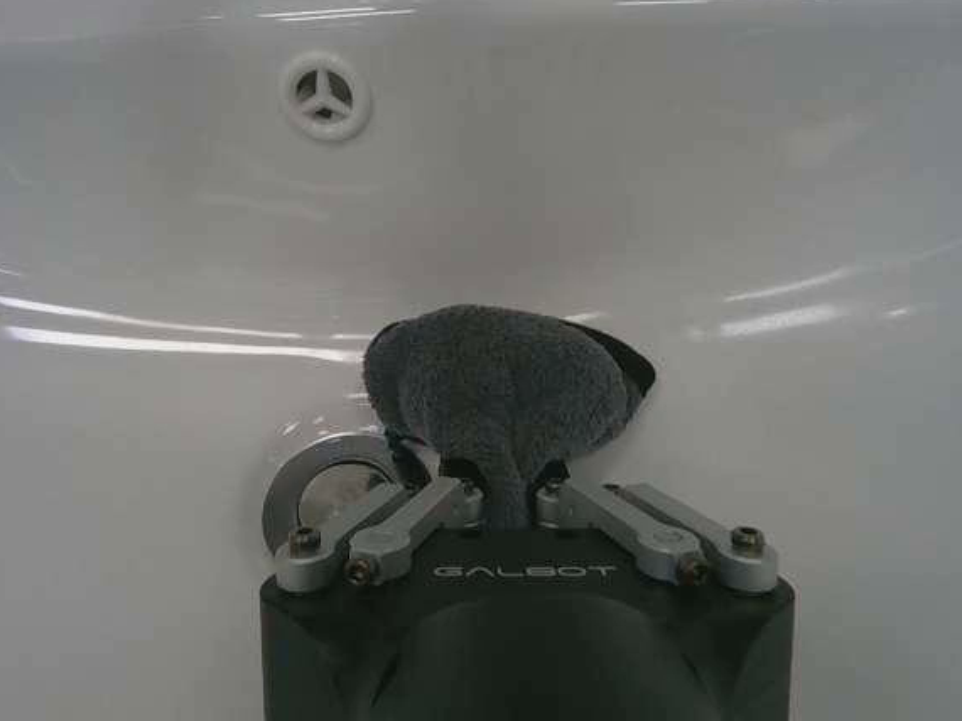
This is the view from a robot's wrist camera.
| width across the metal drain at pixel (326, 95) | 3.0 cm |
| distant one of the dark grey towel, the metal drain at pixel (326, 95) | the metal drain |
